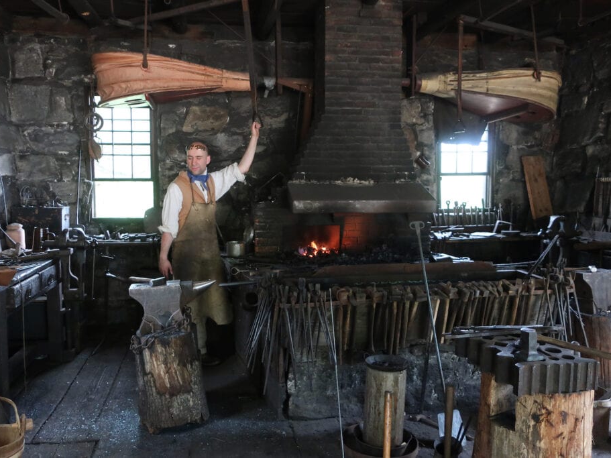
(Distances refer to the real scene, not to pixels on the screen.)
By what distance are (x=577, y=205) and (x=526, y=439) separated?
5.11 metres

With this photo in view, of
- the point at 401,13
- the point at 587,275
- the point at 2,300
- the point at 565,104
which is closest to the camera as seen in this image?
the point at 2,300

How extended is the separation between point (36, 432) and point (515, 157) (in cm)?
612

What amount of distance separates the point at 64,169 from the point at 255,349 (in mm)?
3372

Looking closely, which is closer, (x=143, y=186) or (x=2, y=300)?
(x=2, y=300)

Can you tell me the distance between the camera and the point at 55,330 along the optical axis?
16.0 feet

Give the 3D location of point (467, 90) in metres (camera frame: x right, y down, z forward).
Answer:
(1.79, -1.53, 5.96)

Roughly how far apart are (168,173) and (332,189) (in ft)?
6.89

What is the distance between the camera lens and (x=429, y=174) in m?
6.53

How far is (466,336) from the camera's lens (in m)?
2.58

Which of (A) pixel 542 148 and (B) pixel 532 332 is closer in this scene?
(B) pixel 532 332

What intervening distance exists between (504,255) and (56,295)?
5230 mm

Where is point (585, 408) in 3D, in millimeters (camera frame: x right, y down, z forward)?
(1204, 771, 2337)

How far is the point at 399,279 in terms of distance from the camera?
428 cm

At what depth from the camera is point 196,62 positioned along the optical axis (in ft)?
19.5

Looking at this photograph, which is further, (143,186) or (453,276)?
(143,186)

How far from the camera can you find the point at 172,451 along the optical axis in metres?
3.33

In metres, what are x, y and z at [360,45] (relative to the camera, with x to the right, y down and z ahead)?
(0.53, -1.78, 5.22)

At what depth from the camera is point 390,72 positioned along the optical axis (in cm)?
527

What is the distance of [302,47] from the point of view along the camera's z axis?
19.9ft

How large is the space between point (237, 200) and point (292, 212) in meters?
1.10

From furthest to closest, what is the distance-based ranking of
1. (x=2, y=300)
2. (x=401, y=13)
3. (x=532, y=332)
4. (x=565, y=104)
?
1. (x=565, y=104)
2. (x=401, y=13)
3. (x=2, y=300)
4. (x=532, y=332)

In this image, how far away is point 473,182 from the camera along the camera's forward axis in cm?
702
